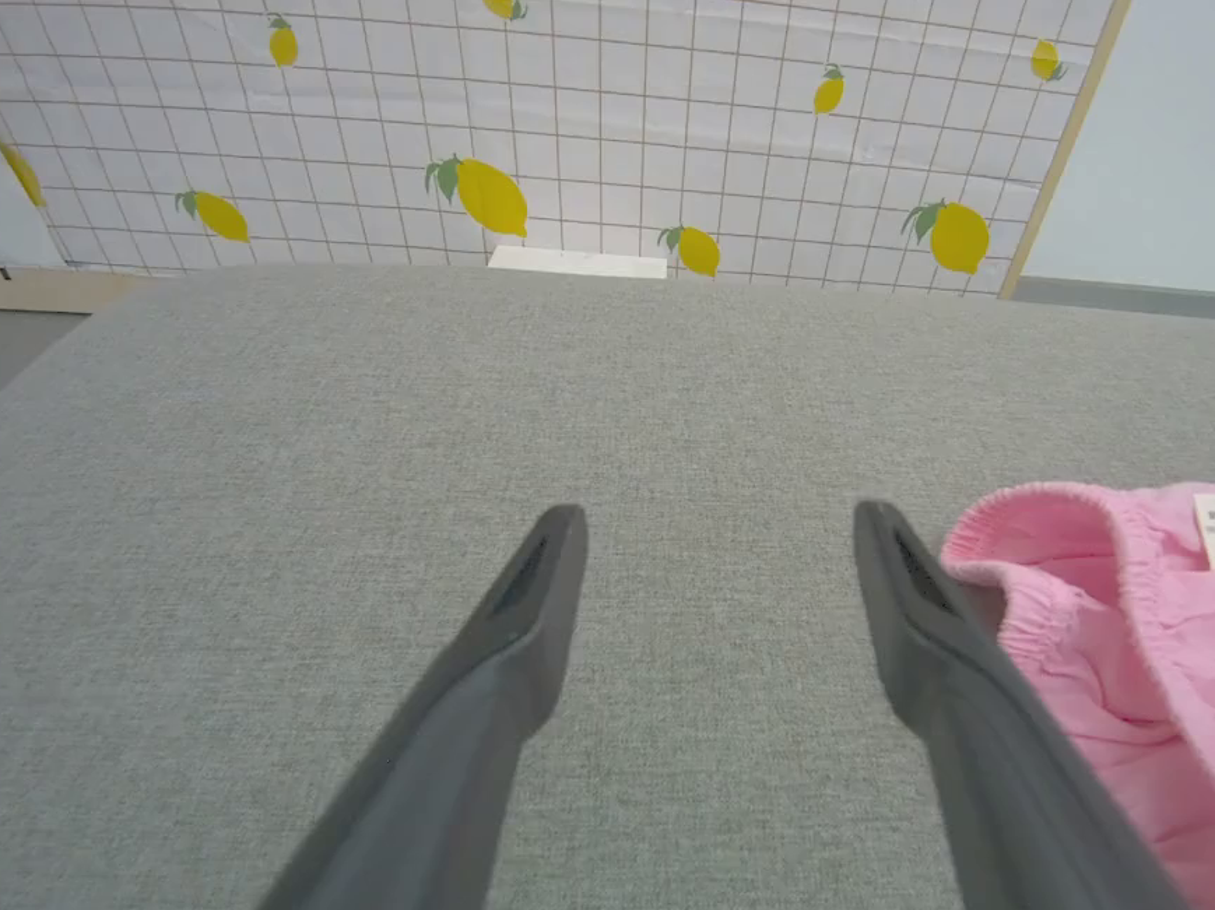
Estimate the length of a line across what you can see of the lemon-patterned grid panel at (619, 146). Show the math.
True size ≈ 113.9 cm
Opposite edges: (13, 146), (1059, 146)
Size in the image = 1059 − 13 = 1046 px
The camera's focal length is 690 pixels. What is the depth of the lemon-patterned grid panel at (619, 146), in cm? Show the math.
Distance = focal length × true size / size in the image = 690 × 113.9 / 1046 = 75.1 cm
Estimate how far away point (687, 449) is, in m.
0.26
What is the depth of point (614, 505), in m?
0.24
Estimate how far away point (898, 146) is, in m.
0.74
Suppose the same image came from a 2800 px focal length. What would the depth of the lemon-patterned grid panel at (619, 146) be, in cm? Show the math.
Distance = focal length × true size / size in the image = 2800 × 113.9 / 1046 = 304.9 cm
